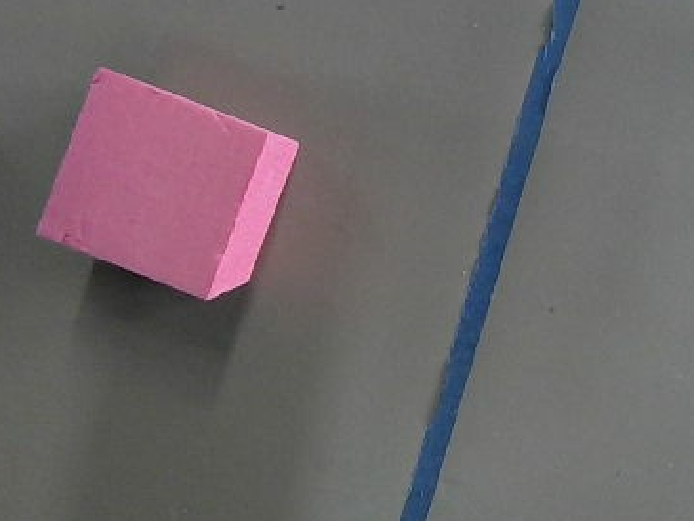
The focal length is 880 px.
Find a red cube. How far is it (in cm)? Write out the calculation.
Location: (166, 180)
Endpoints: (135, 272), (200, 103)
Size in the image = √((200 − 135)² + (272 − 103)²) = 181 px
Actual size ≈ 5.8 cm
Distance from the camera = focal length × actual size ÷ size in the image = 880 × 5.8 ÷ 181 = 28.2 cm
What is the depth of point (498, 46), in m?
0.354
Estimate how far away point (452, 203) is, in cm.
35.5
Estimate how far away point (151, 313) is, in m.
0.355
